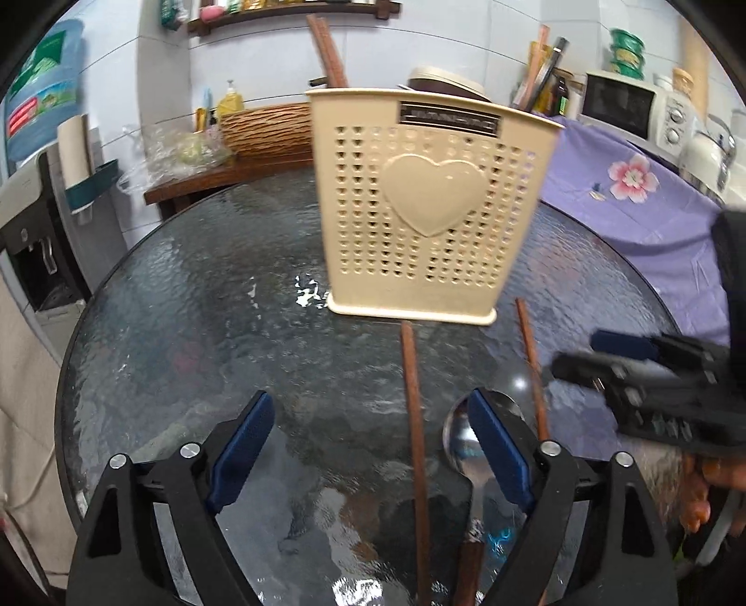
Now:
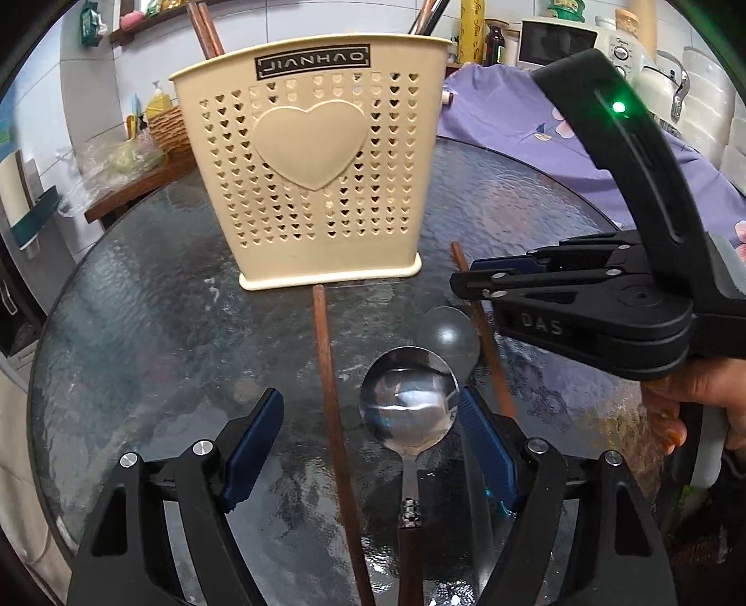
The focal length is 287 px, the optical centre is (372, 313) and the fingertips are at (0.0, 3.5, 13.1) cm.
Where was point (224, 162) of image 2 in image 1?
[347, 191]
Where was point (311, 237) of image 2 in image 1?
[410, 277]
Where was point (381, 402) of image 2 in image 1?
[464, 435]
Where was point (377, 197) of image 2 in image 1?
[476, 253]
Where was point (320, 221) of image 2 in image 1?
[422, 264]
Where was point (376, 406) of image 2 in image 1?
[460, 438]
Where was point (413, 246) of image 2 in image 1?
[494, 300]
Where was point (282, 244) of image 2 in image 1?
[381, 278]
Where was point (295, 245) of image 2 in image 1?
[393, 281]
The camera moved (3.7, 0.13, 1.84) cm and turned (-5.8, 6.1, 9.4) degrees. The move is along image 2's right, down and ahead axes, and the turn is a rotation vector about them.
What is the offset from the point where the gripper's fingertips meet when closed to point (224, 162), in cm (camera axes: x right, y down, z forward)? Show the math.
Same point in image 1: (347, 191)
Lens distortion: too large to triangulate
Estimated depth ≈ 12.1 cm
Right of the camera ≈ -7.8 cm
Down from the camera ≈ -7.9 cm
Offset = (right, down, depth) − fingertips = (-7.8, -7.9, 12.1) − (0.0, 3.5, 13.1) = (-7.8, -11.4, -1.0) cm
Between the fingers? no
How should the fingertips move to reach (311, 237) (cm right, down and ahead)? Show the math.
Same point in image 1: (410, 277)
Lens distortion: small
With the camera's turn undone = (410, 277) rotated by (5.8, -6.1, -9.4) degrees = (371, 244)
Disparity in x = 371 − 311 = 60 px
Pixels from centre = 371 − 372 = -1 px
Depth = (focal length × move right − pixels from centre × move ahead) / disparity = (287 × 3.7 − (-1) × 1.84) / 60 = (1061.9 − (-1.84)) / 60 = 1063.74 / 60 = 17.7 cm
Right of the camera ≈ -3.9 cm
Down from the camera ≈ -4.9 cm
Offset = (right, down, depth) − fingertips = (-3.9, -4.9, 17.7) − (0.0, 3.5, 13.1) = (-3.9, -8.4, 4.6) cm
Between the fingers? no
